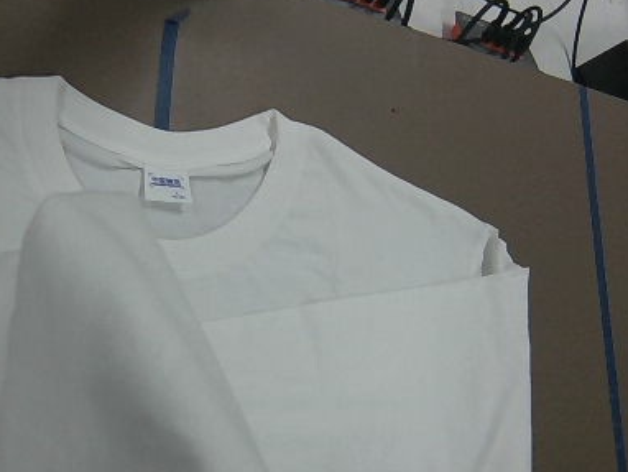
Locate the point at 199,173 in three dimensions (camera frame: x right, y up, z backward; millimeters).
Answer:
(-74, 40, -491)

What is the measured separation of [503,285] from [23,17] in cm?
39.6

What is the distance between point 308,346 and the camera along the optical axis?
0.498 meters

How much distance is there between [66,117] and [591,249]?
0.452 meters

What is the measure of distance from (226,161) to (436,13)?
39.0cm

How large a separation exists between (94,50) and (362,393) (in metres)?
0.282

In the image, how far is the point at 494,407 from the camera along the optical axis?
1.864 feet

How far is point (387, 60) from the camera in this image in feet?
2.003

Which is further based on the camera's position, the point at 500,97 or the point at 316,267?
the point at 500,97

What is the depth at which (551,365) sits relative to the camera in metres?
0.611

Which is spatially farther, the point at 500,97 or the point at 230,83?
the point at 500,97

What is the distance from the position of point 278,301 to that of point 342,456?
0.349 ft

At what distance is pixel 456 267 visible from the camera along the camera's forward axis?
58.8 centimetres

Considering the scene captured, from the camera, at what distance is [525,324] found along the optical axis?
1.996ft

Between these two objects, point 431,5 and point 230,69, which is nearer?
point 230,69

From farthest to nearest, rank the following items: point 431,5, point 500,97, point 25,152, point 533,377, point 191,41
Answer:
point 431,5
point 500,97
point 533,377
point 191,41
point 25,152

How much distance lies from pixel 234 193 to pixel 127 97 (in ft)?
0.300

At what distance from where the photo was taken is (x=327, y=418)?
1.609ft

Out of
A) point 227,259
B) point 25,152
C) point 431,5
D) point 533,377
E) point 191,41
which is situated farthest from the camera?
point 431,5

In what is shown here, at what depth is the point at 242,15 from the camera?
21.50 inches

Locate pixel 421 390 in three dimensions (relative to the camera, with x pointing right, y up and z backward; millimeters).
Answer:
(74, -107, -537)

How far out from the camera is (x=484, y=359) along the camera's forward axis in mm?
576

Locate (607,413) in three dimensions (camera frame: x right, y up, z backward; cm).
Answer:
(23.3, -14.2, -63.0)
